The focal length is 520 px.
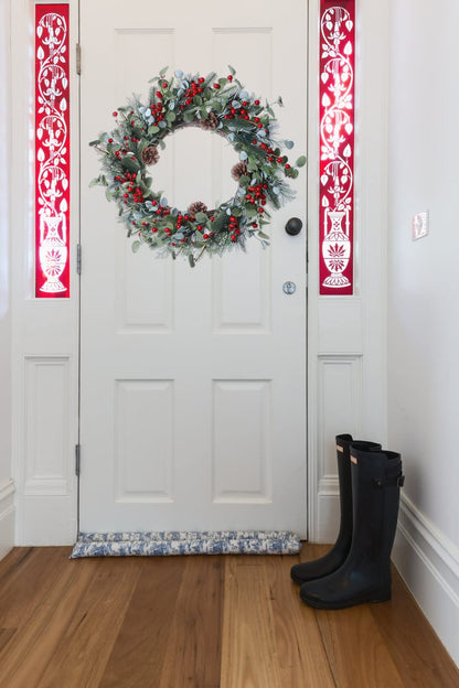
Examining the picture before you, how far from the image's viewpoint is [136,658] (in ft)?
3.98

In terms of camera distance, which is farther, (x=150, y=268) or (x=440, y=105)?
(x=150, y=268)

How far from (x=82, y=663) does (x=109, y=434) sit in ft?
2.68

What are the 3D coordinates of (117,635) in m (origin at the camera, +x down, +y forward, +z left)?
(0.74, 1.31, 0.28)

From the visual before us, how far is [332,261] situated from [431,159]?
1.78 feet

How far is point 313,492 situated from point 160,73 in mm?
1613

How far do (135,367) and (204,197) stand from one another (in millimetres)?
667

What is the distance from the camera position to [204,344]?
190 centimetres

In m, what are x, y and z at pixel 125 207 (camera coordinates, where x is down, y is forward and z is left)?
(-0.49, 1.88, 0.38)

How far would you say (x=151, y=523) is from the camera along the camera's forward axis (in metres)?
1.90

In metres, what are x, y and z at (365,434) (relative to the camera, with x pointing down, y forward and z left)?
(0.33, 1.89, -0.50)

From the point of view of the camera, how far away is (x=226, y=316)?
1.90 meters

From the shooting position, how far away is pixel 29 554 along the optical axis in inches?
71.6

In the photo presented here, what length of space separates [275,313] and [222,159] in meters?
0.59

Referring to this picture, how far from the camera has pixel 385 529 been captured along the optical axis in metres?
1.46

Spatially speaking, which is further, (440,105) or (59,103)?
(59,103)

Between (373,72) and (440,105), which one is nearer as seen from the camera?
(440,105)

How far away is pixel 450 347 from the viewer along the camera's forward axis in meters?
1.30

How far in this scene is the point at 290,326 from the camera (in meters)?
1.89

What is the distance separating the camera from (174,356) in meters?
1.90

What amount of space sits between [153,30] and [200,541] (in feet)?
6.01
